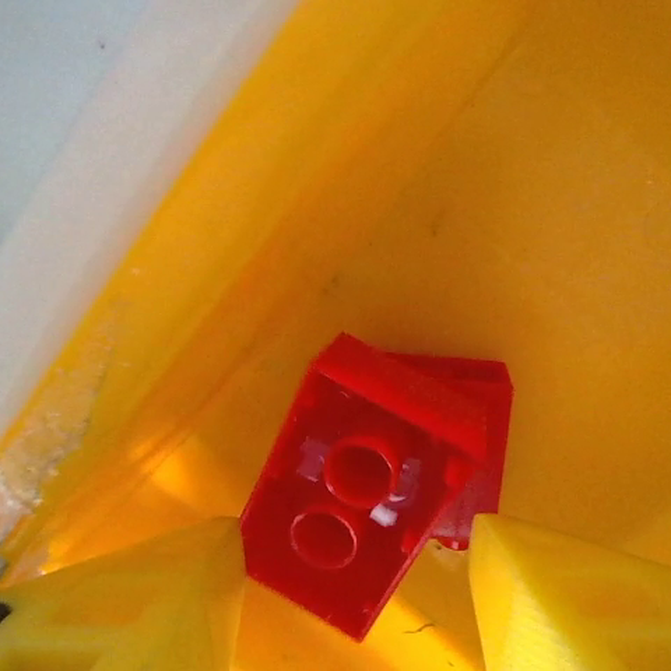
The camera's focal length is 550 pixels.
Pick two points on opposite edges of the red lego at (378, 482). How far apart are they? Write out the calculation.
Physical size ≈ 5.5 cm
Opposite edges: (318, 615), (435, 360)
Size in the image = √((435 - 318)² + (615 - 360)²) = 281 px
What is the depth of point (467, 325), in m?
0.124
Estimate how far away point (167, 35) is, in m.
0.120
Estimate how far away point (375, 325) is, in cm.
12.8
